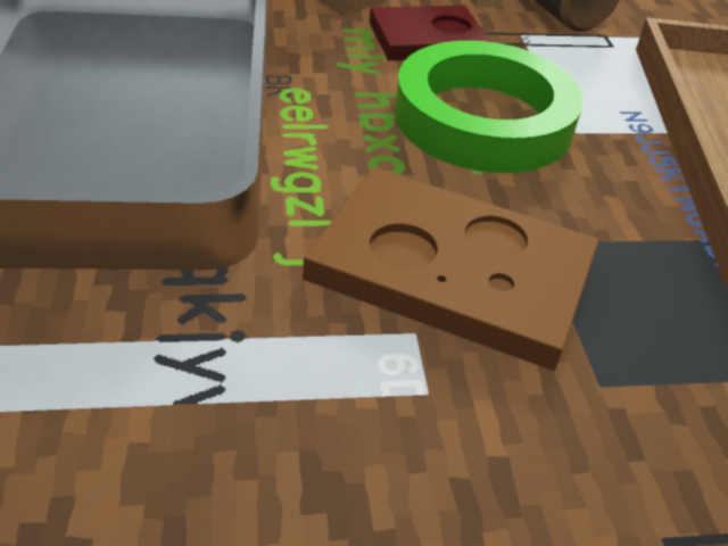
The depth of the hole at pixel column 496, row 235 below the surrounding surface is 0.4 centimeters.
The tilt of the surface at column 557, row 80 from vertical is 90 deg.
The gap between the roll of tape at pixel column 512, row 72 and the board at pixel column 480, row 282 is 4.2 centimeters.
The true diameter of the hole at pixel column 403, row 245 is 3.2 centimeters.
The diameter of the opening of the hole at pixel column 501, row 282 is 1.2 centimeters.
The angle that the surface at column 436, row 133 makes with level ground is 90 deg.
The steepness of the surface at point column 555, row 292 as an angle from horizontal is 0 deg.
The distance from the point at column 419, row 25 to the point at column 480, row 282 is 25.7 centimeters.
